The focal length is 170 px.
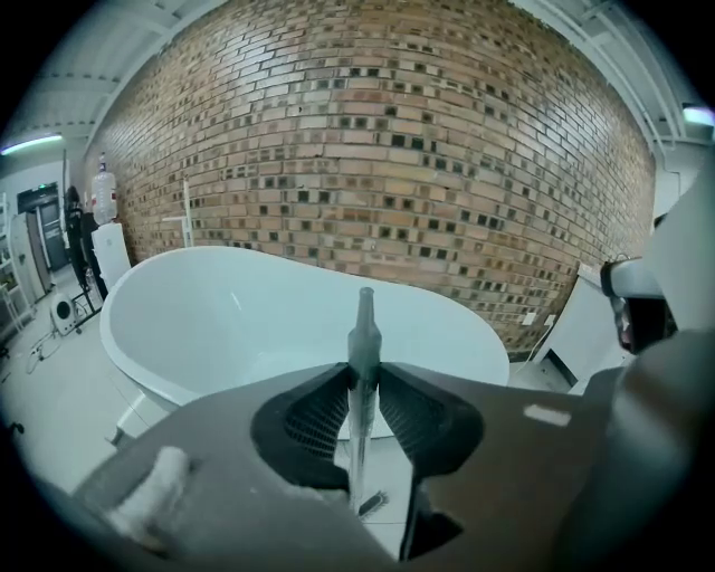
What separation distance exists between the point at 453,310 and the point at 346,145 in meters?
0.784

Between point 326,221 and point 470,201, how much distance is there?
60.6 centimetres

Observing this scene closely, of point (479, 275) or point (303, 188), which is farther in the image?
point (479, 275)

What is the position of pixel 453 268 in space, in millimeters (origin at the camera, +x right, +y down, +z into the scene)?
(420, -56, 714)

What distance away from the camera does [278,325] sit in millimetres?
709

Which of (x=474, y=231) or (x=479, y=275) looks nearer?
(x=474, y=231)

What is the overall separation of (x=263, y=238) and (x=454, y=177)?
2.865 ft

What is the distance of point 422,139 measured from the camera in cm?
50.7

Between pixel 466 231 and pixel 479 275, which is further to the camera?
pixel 479 275

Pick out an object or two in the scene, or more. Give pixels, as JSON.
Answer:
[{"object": "broom", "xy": [362, 320]}]

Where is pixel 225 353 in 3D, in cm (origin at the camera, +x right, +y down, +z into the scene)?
(-57.8, 31.1, 57.6)

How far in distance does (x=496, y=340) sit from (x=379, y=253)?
555 millimetres

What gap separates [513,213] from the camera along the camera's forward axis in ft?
1.889

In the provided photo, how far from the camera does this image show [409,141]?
0.516 metres

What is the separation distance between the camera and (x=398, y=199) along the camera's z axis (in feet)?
2.022

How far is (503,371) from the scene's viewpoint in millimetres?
347

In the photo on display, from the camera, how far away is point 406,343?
68.9 centimetres

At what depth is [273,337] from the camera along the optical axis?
0.702 metres
